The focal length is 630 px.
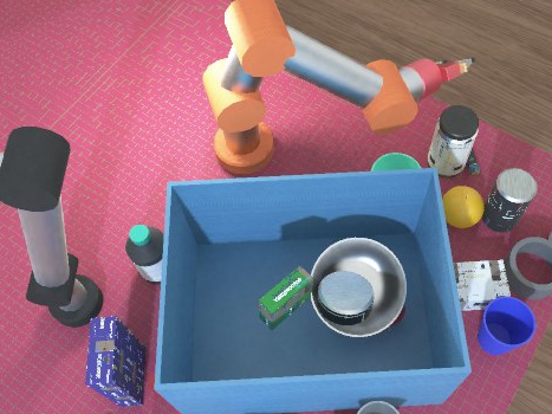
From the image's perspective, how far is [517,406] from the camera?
1685 millimetres

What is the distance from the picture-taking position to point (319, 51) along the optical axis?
0.97 m

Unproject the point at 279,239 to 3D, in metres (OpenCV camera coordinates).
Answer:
(0.007, 0.057, 1.123)

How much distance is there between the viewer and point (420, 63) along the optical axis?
1099 millimetres

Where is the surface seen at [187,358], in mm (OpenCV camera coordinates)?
(-137, 235, 994)

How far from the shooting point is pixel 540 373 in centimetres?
171.9

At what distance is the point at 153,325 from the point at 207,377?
13.1 cm

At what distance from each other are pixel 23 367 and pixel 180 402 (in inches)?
12.85

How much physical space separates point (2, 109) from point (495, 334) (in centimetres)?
103.5

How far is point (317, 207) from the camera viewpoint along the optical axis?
1.02 meters

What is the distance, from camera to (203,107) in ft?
4.19

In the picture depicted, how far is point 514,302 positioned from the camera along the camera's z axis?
960 mm

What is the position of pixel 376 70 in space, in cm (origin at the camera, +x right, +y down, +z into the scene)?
(16.7, -22.7, 103.9)

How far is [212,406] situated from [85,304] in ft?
0.96

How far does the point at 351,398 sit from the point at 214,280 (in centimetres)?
32.3

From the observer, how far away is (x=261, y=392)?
0.85 metres

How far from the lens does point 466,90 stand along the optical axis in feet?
7.12
